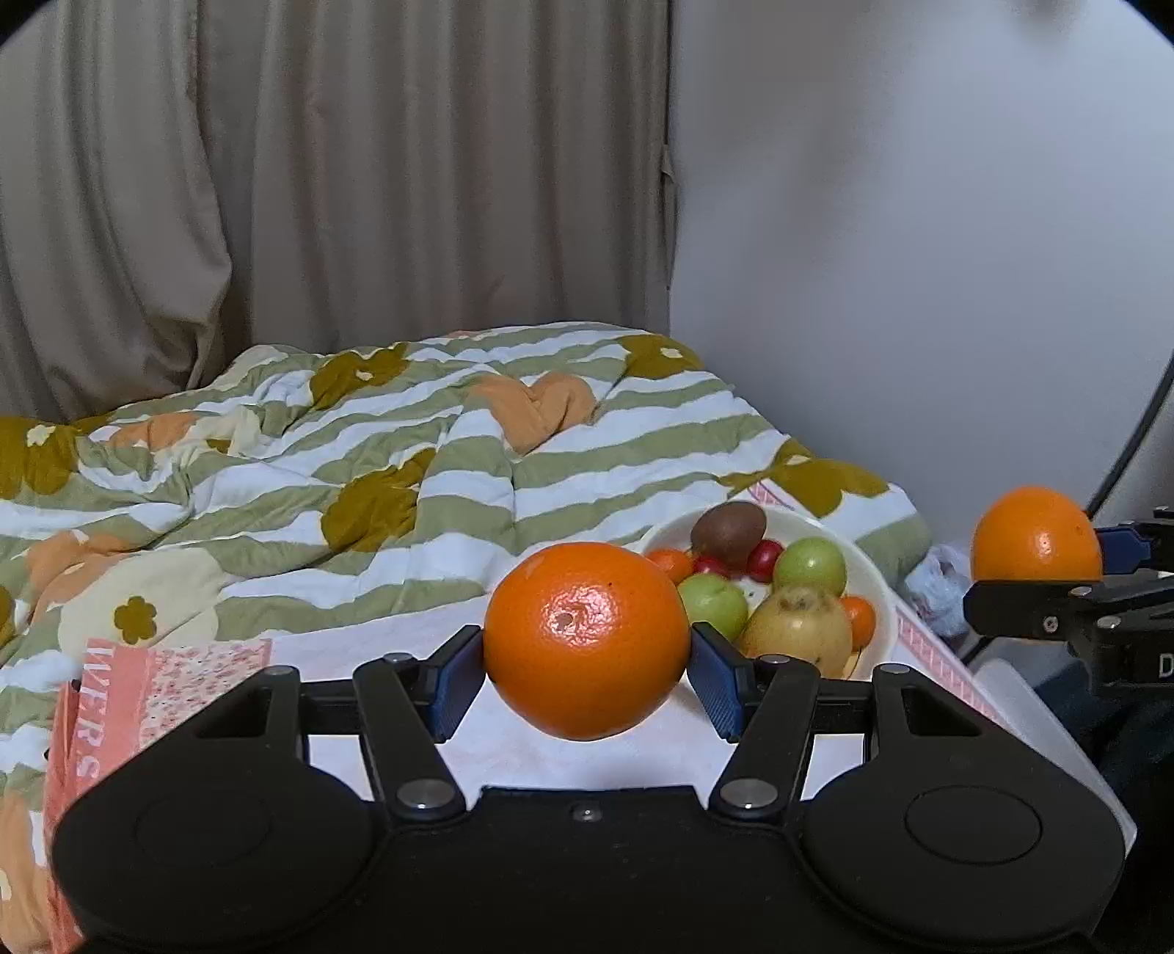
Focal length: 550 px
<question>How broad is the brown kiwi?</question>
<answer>0.048 m</answer>
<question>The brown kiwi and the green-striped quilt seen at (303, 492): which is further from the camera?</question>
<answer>The green-striped quilt</answer>
